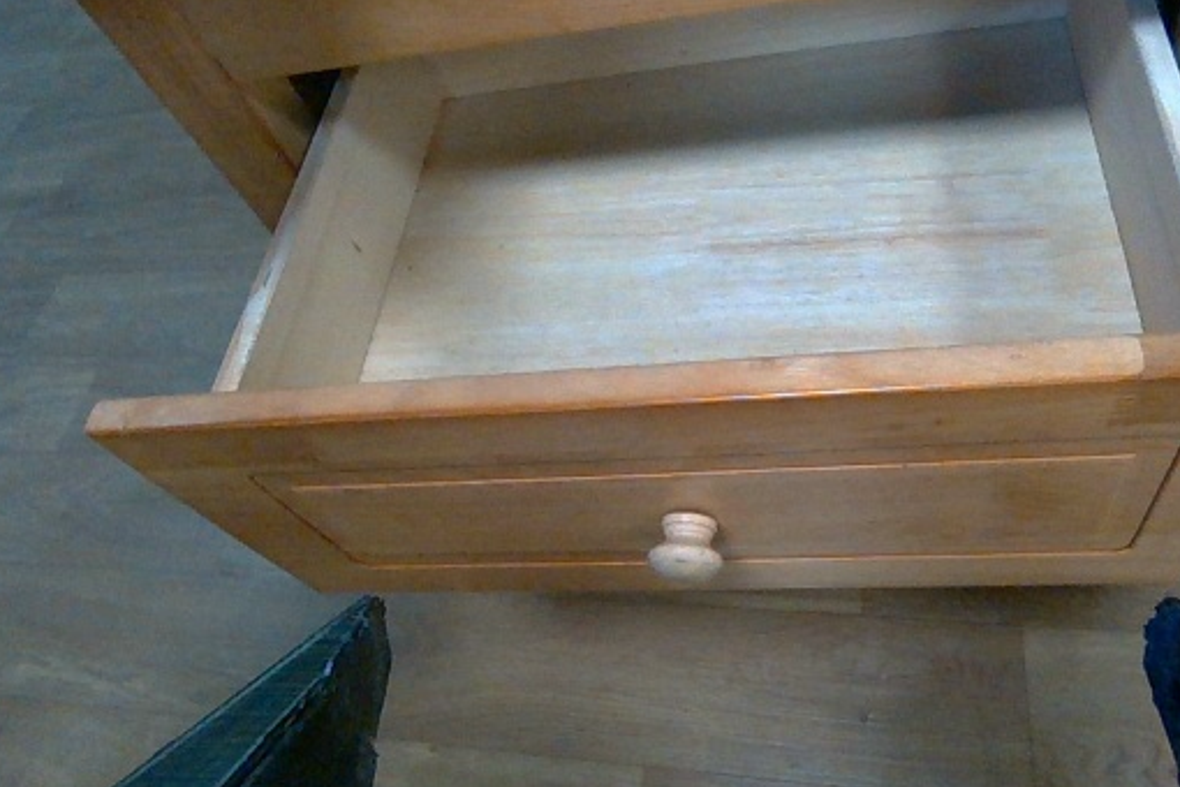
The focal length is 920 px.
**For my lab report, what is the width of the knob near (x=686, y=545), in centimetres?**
roughly 2.0 centimetres

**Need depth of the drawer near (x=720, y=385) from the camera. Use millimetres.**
Looks like 245 millimetres.

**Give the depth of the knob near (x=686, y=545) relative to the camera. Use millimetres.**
301 millimetres.

